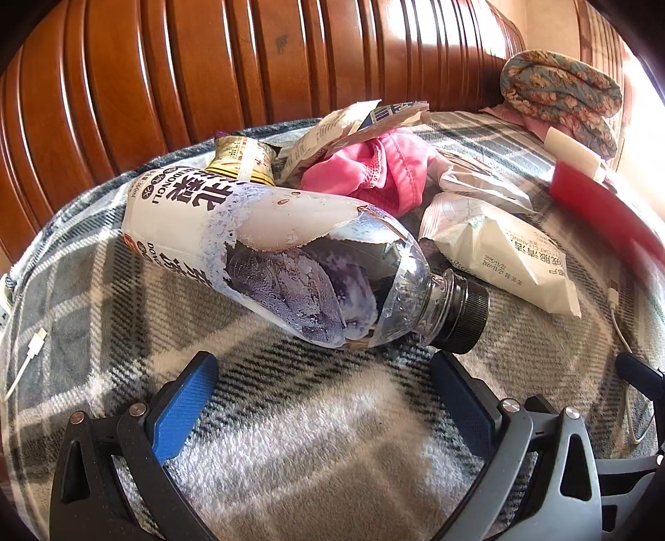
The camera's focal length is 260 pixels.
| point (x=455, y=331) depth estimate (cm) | 7.7 |
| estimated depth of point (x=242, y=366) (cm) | 10.1 |
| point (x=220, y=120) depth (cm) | 27.6 |
